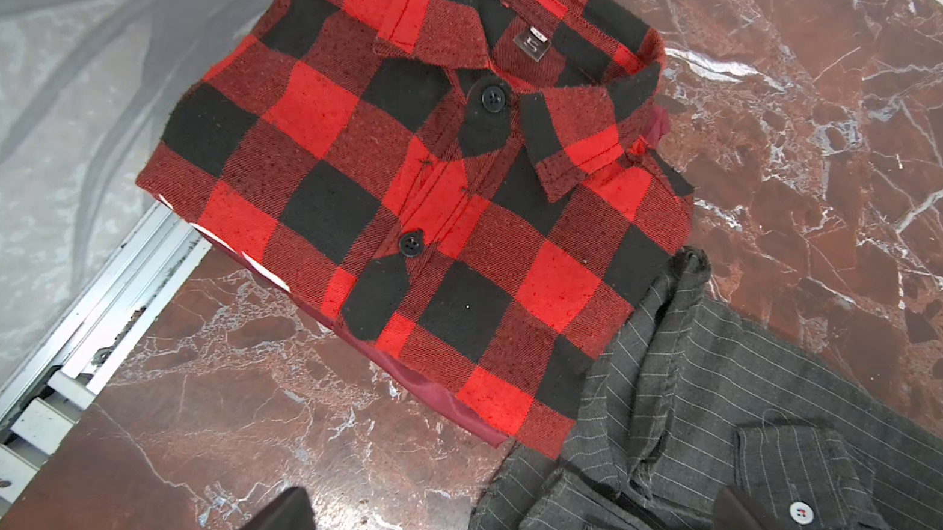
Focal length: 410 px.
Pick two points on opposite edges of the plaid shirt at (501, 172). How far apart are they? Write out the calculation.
True size ~ 26.5 cm
Edges: (261, 19), (656, 272)
Size in pixels = sqrt((656 - 261)**2 + (272 - 19)**2) = 469 px
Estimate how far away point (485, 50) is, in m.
0.214
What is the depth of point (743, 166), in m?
0.317
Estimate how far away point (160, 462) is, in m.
0.241
